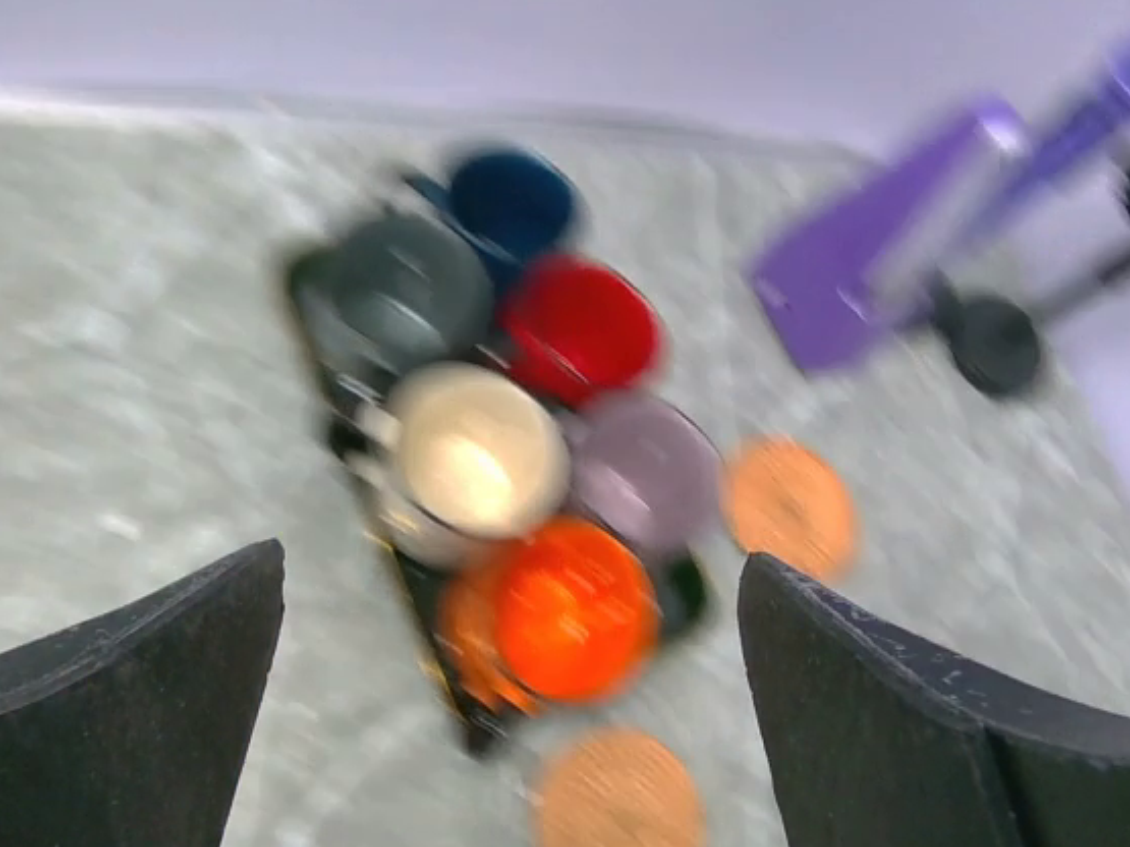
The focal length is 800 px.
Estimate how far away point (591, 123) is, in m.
0.66
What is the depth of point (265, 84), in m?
0.55
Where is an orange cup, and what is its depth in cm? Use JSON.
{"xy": [577, 603], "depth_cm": 38.0}
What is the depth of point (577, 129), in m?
0.65
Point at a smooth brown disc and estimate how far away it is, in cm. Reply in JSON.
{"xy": [791, 507], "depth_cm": 55.4}
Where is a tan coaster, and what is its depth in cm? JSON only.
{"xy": [617, 813], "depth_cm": 43.6}
